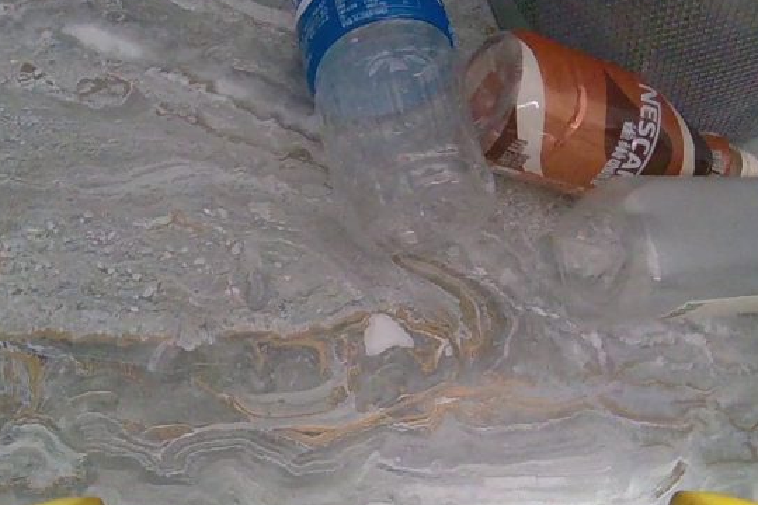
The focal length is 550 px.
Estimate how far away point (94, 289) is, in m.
0.21
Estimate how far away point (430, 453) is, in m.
0.23
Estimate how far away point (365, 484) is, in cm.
21.5
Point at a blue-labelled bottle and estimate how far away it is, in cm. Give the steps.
Location: (404, 157)
Endpoints: (321, 129), (461, 91)
Apparent span = sqrt((461 - 321)**2 + (129 - 91)**2) = 145 px
Actual span ~ 5.6 cm
Distance from the camera = focal length * actual span / apparent span = 550 * 5.6 / 145 = 21.2 cm
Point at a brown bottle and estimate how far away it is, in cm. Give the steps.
Location: (567, 121)
Endpoints: (586, 189), (632, 73)
Apparent span = sqrt((632 - 586)**2 + (189 - 73)**2) = 125 px
Actual span ~ 5.2 cm
Distance from the camera = focal length * actual span / apparent span = 550 * 5.2 / 125 = 22.9 cm
